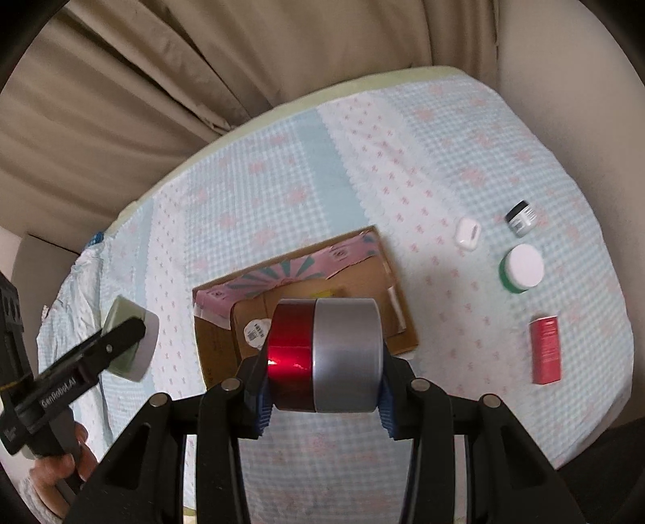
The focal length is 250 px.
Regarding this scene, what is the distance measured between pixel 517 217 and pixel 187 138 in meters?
0.88

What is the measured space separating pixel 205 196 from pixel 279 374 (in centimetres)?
58.6

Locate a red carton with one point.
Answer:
[546, 349]

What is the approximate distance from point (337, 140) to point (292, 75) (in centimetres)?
28.5

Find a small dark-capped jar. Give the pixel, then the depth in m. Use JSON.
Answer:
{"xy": [521, 218], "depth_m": 0.288}

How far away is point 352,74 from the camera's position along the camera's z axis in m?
0.53

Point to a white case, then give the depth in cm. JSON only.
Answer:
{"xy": [468, 234], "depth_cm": 33.7}

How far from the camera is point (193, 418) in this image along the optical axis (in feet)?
0.21

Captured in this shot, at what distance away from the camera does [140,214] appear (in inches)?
25.11

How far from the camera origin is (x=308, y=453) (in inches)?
12.75

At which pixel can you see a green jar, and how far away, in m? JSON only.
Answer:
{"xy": [522, 268], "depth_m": 0.266}

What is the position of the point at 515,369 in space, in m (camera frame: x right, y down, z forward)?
(0.287, 0.139, 0.267)

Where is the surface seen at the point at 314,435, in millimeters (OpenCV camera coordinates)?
(-14, 252, 332)

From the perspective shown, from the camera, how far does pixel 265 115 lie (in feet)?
1.92

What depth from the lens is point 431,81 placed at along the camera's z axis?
1.479 ft

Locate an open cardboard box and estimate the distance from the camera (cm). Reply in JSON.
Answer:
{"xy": [399, 319], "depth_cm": 28.2}

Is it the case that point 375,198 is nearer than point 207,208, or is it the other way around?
point 375,198

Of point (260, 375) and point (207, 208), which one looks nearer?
point (260, 375)

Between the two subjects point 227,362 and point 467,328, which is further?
point 227,362

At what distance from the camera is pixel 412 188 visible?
0.40 meters

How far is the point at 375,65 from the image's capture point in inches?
19.81

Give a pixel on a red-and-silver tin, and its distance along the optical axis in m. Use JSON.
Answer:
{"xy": [325, 355], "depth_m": 0.085}

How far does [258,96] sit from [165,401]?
2.703 feet
